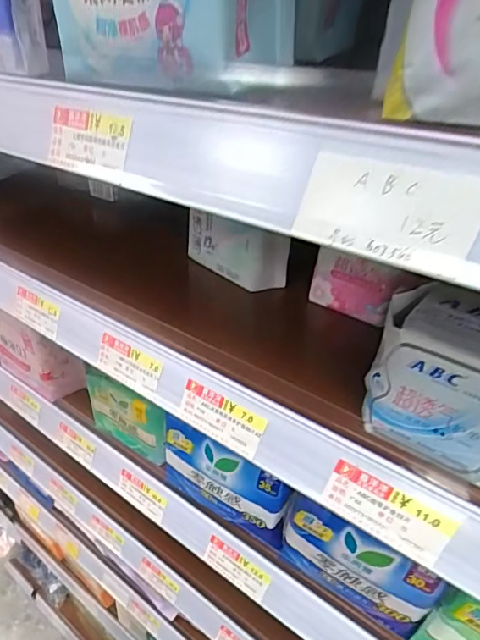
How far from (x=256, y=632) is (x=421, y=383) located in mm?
395

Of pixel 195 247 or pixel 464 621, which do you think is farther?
pixel 195 247

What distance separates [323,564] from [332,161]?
276 millimetres

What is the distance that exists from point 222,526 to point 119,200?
0.361 m

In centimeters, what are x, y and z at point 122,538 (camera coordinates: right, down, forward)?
(-15.7, 29.7, 57.4)

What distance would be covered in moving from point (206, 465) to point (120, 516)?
290 millimetres

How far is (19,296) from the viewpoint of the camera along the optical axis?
0.417 metres

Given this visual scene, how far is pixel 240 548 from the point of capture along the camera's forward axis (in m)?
0.392

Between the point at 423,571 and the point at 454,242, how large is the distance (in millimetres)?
218

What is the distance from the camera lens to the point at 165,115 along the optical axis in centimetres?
24.6

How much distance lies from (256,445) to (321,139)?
17.2cm

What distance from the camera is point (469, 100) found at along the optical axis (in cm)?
19.1

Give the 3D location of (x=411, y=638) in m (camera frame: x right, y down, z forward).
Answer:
(0.120, 0.228, 0.323)

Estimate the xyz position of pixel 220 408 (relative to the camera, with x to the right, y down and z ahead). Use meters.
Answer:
(-0.015, 0.061, 0.307)

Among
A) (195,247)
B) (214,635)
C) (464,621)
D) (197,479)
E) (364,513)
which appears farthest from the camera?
(214,635)

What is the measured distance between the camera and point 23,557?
123.9 cm

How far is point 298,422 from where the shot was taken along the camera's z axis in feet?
0.925

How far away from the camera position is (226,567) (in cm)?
39.8

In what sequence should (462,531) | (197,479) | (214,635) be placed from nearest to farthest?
(462,531)
(197,479)
(214,635)

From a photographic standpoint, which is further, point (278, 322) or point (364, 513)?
point (278, 322)

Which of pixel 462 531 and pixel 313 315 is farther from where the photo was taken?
pixel 313 315

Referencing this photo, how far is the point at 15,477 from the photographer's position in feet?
2.868

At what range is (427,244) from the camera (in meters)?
0.187
